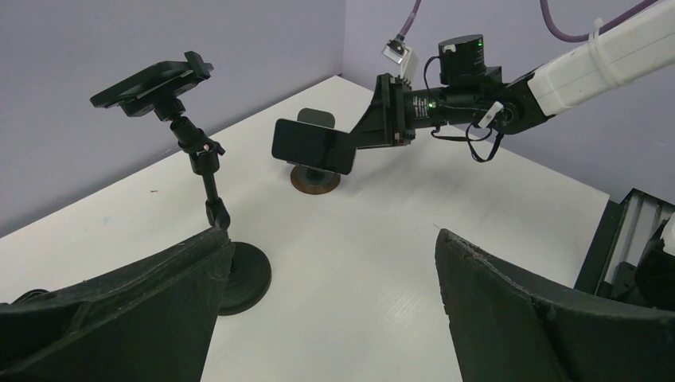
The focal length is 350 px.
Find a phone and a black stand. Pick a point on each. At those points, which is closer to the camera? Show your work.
Phone: at (308, 145), depth ≈ 57.8 cm
Black stand: at (148, 91), depth ≈ 29.7 cm
Depths: 29.7 < 57.8
Answer: black stand
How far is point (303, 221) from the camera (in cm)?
57.3
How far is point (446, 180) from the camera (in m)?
0.66
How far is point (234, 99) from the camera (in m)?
0.75
